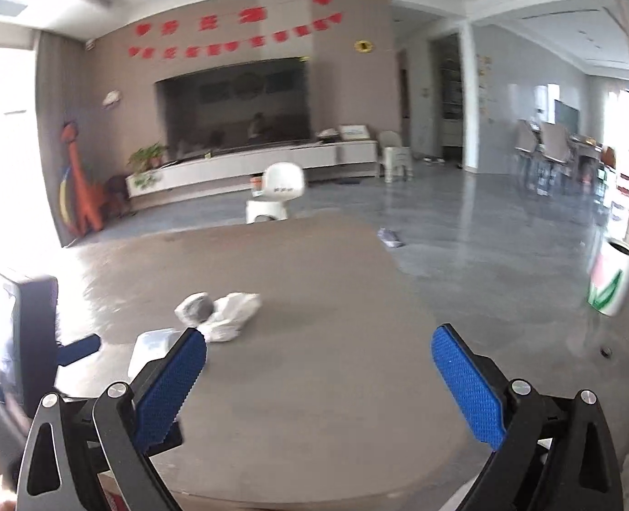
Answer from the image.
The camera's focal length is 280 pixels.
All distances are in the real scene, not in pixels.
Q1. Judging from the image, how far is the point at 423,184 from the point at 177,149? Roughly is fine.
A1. About 2.7 metres apart.

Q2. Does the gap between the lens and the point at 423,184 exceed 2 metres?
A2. yes

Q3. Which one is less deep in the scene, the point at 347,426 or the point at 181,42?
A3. I'd say the point at 347,426.

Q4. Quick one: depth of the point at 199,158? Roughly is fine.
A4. Estimated at 2.7 metres.

